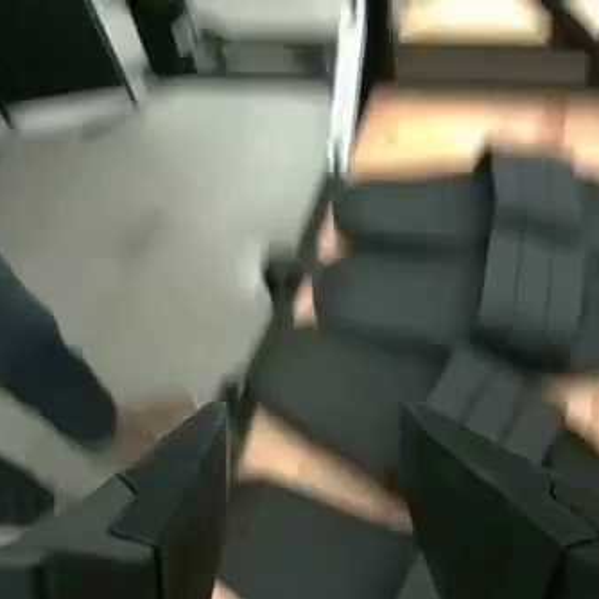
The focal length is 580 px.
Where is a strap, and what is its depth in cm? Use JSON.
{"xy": [535, 268], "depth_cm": 39.8}
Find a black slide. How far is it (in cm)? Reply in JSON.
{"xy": [431, 214], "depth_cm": 46.0}
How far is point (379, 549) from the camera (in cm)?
35.9
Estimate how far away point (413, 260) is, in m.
0.450
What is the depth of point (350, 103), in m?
0.535
